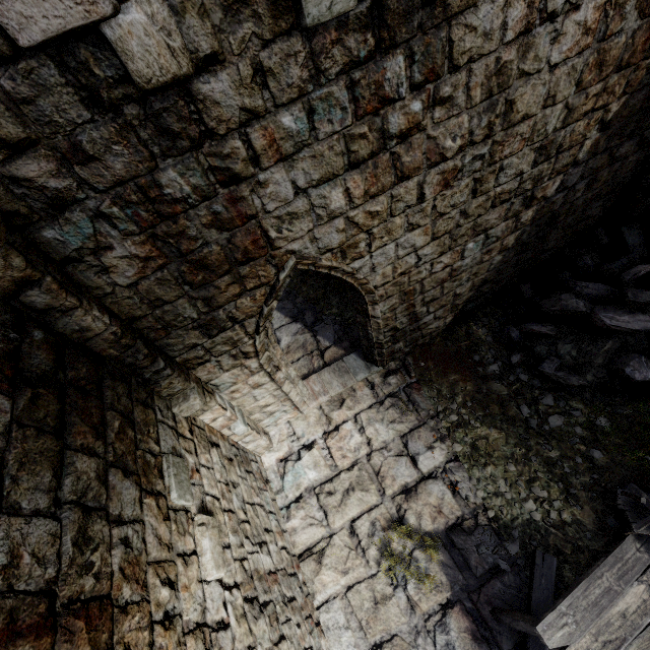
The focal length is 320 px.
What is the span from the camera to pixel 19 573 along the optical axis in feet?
5.96

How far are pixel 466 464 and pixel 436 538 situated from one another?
1398mm

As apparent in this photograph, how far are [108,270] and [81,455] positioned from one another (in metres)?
1.61

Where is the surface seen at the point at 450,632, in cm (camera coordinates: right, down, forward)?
(193, 473, 500)

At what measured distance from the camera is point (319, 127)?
2.93 meters

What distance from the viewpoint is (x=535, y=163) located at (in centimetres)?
448

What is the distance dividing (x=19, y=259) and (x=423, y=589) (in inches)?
269

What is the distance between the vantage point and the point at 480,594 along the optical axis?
5141 mm

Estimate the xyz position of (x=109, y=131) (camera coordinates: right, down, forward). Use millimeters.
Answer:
(-1553, -1392, 2338)

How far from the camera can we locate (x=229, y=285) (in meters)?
3.76

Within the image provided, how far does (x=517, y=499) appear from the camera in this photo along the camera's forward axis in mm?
5625

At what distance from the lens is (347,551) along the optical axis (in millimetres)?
5785

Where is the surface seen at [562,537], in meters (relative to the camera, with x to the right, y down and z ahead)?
(3.81, 3.42, 5.23)

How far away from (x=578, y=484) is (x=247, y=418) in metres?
5.84

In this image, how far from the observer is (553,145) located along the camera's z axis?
14.3ft

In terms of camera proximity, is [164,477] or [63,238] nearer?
[63,238]

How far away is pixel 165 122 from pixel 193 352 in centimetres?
271

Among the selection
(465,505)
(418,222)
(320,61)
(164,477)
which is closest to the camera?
(320,61)

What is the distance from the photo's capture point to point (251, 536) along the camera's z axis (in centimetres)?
477

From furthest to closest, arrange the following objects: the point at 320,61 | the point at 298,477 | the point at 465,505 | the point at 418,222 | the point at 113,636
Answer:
the point at 298,477
the point at 465,505
the point at 418,222
the point at 320,61
the point at 113,636

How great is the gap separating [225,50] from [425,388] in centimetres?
640

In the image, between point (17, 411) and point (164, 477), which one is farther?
point (164, 477)
